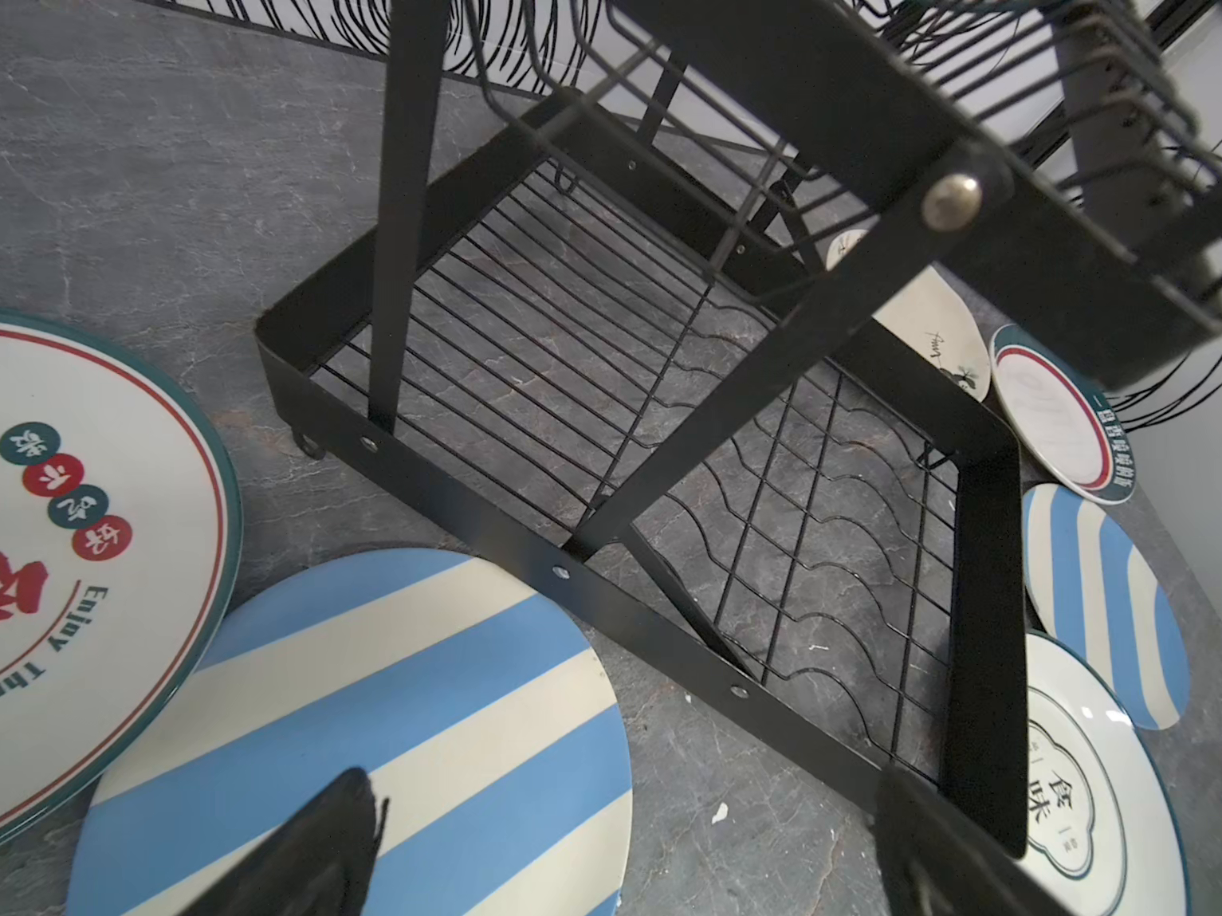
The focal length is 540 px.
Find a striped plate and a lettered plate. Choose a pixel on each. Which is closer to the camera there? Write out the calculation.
Striped plate: at (402, 662), depth: about 24.9 cm
Lettered plate: at (56, 503), depth: about 21.8 cm
Depths: 21.8 < 24.9
Closer to the camera: lettered plate
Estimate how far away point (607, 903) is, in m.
0.237
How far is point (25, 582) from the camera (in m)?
0.205
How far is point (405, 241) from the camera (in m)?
0.141
